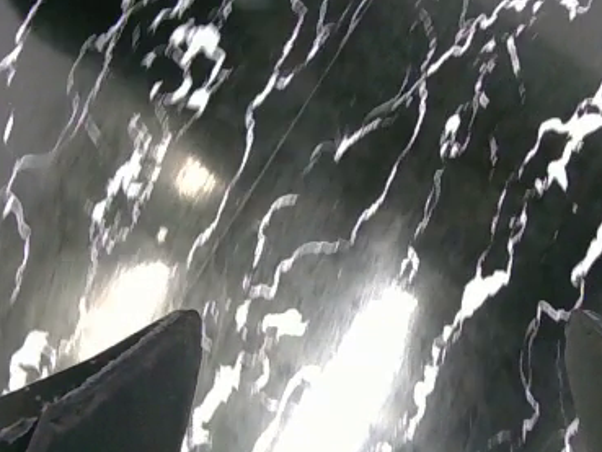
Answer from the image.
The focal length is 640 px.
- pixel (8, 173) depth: 14.6 inches
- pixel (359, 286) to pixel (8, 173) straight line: 7.9 inches
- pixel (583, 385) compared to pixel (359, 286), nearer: pixel (583, 385)
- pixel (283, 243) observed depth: 13.3 inches
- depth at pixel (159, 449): 4.9 inches
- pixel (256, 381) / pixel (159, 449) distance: 8.8 inches
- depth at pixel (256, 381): 13.6 inches
